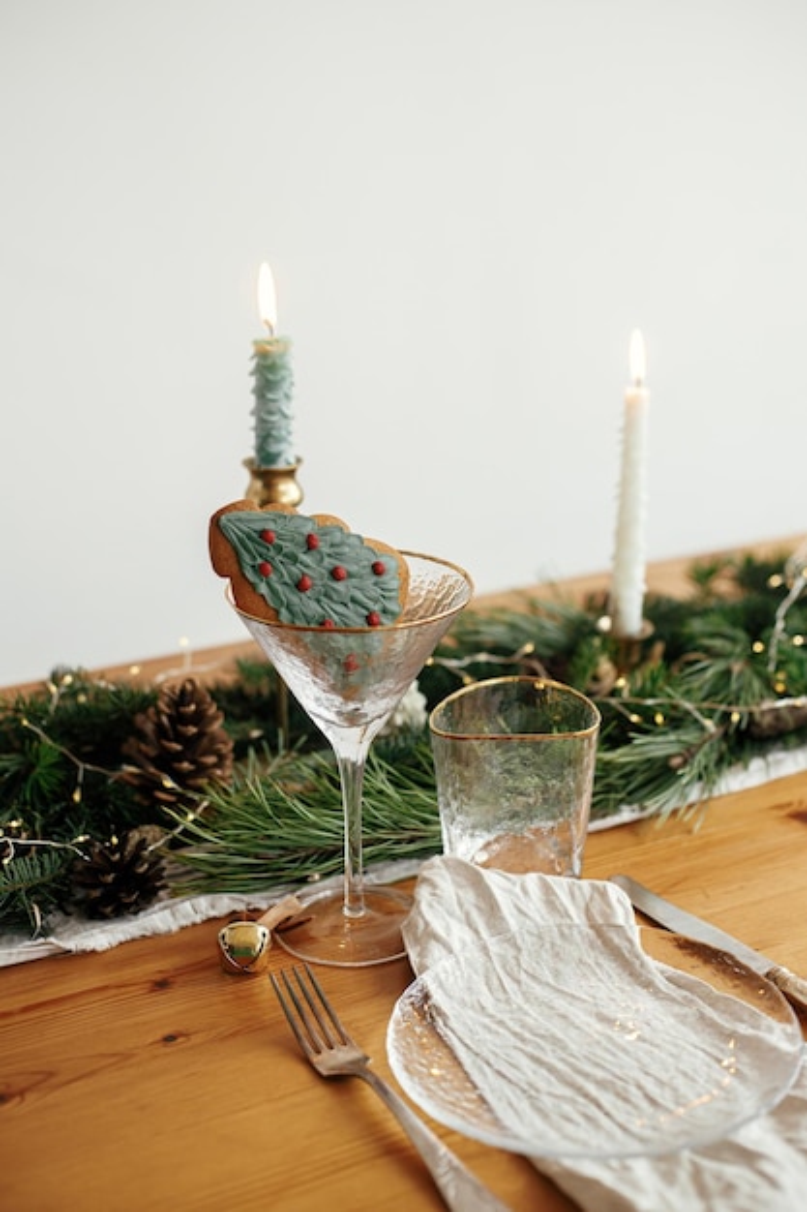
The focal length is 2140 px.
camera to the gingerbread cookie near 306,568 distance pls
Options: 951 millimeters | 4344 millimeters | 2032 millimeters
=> 951 millimeters
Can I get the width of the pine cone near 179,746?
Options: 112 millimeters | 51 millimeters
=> 51 millimeters
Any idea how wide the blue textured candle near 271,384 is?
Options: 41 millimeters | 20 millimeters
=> 20 millimeters
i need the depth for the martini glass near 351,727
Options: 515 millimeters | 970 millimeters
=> 970 millimeters
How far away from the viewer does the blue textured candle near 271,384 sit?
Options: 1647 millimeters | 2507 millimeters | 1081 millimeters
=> 1081 millimeters
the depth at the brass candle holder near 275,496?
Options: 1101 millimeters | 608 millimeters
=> 1101 millimeters
